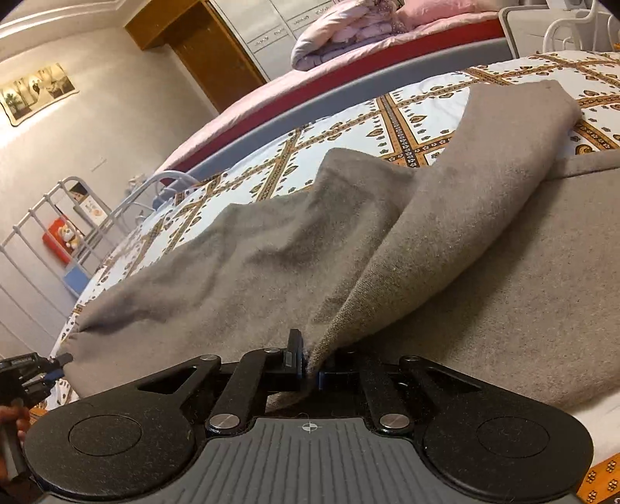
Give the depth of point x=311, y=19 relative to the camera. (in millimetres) 2545 millimetres
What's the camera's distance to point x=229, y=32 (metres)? 2.746 metres
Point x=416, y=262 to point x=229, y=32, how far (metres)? 4.177 metres
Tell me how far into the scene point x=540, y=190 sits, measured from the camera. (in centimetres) 15.2 centimetres
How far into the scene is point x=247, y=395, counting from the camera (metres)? 0.068 metres
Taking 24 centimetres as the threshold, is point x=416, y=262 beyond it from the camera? Nope
